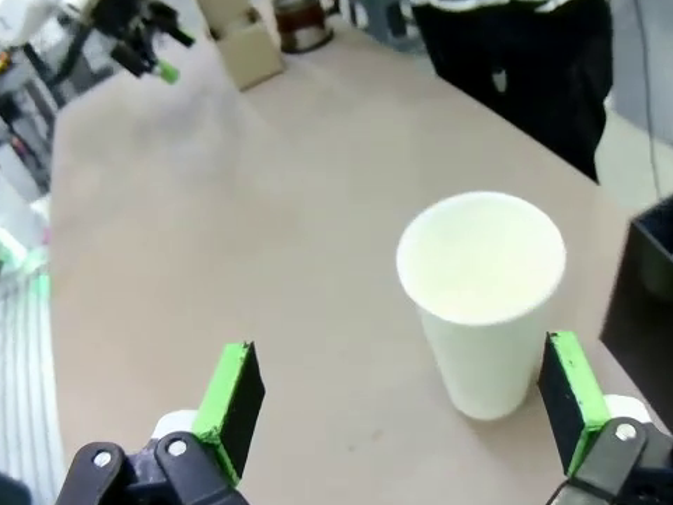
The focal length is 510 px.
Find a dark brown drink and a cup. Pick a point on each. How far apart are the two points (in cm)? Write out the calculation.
Dark brown drink: at (298, 25), depth: about 82.1 cm
Cup: at (483, 294), depth: about 30.3 cm
Offset across the image: about 42.1 cm
Depth offset = 82.1 - 30.3 = 51.8 cm
Straight-line distance = sqrt(offset across the image^2 + depth offset^2) = sqrt(42.1^2 + 51.8^2) = 66.8 cm
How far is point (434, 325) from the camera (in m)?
0.259
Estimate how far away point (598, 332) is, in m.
0.388
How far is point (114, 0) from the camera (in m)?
0.586
